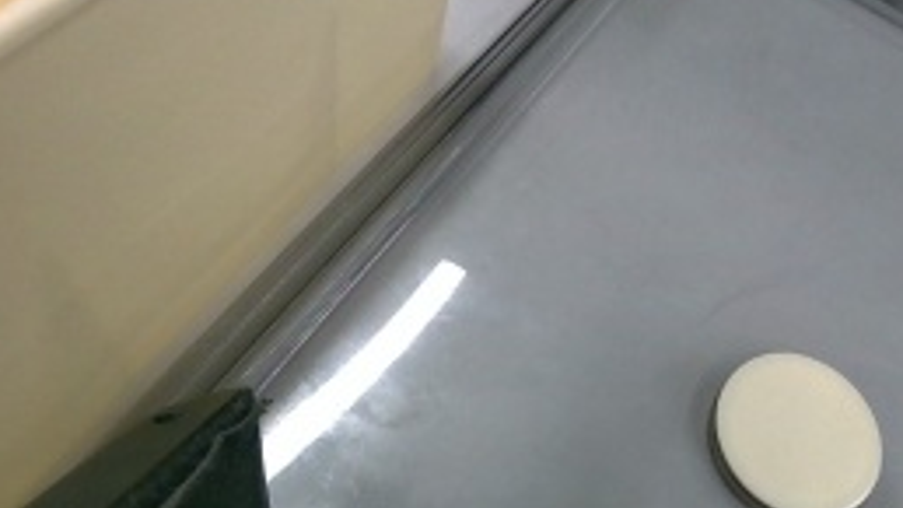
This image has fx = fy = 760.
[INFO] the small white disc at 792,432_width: 3.5 cm.
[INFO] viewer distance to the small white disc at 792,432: 15.1 cm.
